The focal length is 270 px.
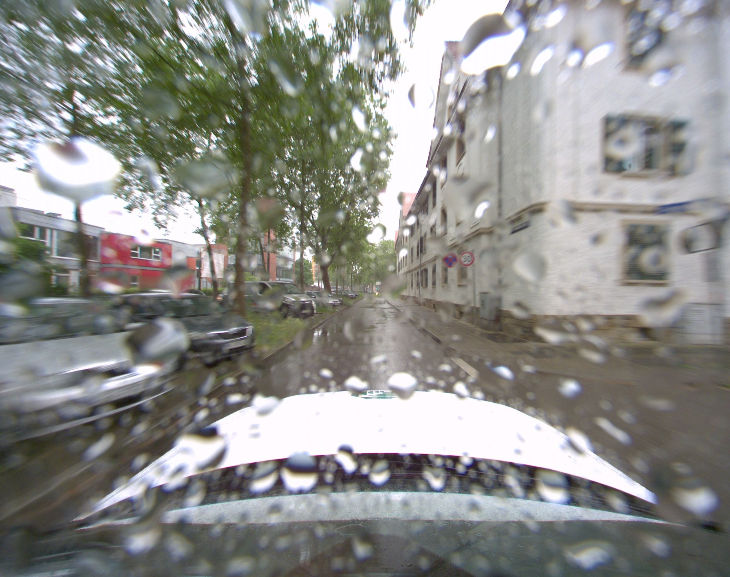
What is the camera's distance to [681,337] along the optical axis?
24.4ft

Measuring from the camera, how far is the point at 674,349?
6312 mm

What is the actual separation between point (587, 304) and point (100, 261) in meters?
40.7

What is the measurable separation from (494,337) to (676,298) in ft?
16.8

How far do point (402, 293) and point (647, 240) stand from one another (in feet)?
109

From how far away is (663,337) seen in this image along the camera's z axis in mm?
7627

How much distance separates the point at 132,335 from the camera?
10.4 ft

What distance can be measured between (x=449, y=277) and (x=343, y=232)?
11.8m

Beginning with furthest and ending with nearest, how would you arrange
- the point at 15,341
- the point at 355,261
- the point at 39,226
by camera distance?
the point at 355,261 → the point at 39,226 → the point at 15,341

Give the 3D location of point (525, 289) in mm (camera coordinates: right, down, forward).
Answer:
(4603, 79, 8063)

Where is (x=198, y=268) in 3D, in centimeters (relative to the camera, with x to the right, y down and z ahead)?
(-2097, -222, 3347)

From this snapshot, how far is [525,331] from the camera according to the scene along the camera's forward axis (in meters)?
7.92

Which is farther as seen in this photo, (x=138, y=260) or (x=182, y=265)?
(x=182, y=265)

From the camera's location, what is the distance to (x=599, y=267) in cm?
756

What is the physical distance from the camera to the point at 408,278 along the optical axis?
33.4 meters

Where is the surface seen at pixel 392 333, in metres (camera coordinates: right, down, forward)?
(0.72, 1.52, 8.97)

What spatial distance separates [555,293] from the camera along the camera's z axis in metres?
7.48

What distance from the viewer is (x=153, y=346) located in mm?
3480

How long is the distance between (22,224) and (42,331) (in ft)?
91.4

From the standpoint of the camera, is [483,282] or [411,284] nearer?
[483,282]

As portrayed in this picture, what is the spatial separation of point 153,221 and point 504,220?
774 inches

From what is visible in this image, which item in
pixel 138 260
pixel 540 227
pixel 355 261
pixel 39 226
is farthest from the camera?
pixel 355 261

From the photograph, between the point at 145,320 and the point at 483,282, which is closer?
the point at 145,320
